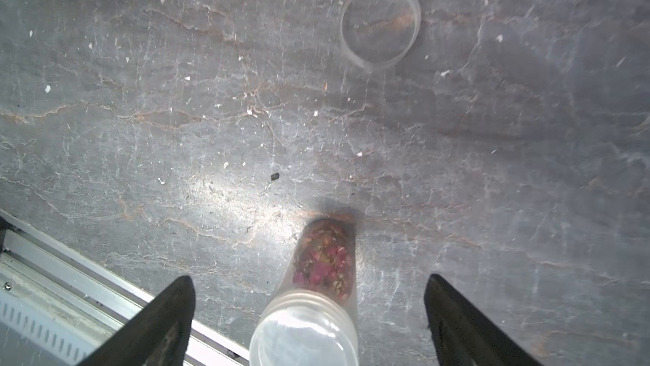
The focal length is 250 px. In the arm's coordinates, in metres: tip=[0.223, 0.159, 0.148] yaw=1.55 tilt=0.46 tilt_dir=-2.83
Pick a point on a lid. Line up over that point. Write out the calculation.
Lid: pixel (302, 347)
Going straight down, the gripper lands at: (336, 206)
Gap right in the image ≈ -0.008 m
Gap up in the image ≈ -0.041 m
Image right, in the arm's axes = (cos(yaw), sin(yaw)) = (cos(1.55), sin(1.55)) = (0.021, 1.000)
Image up, in the arm's axes = (-sin(yaw), cos(yaw)) = (-1.000, 0.021)
Move = gap right × image right + gap up × image up = -0.008 × (0.021, 1.000) + (-0.041) × (-1.000, 0.021) = (0.041, -0.009) m
New position = tip + move = (0.223, 0.159) + (0.041, -0.009) = (0.264, 0.150) m
Length of the move = √(0.041² + (-0.009)²) = 0.042 m
Lined up before moving (within 0.02 m)? 0.042 ≥ 0.02, so no
